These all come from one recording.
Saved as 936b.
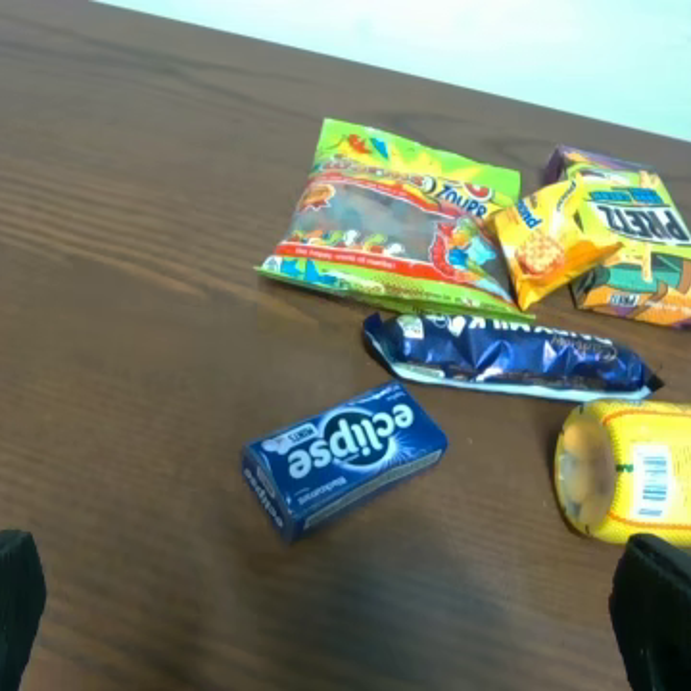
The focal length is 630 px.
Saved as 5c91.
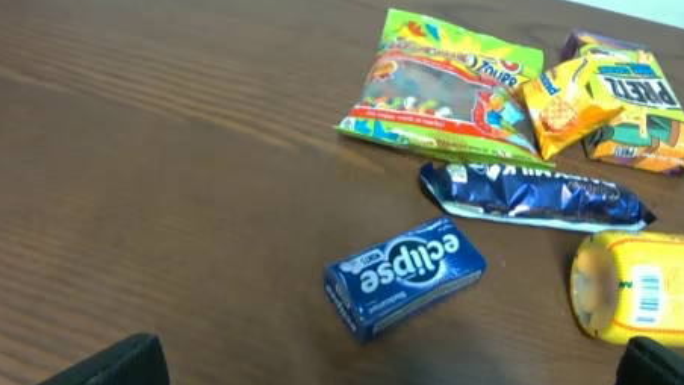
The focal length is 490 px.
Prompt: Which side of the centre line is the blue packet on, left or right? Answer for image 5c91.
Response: Right.

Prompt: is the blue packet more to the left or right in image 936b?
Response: Right.

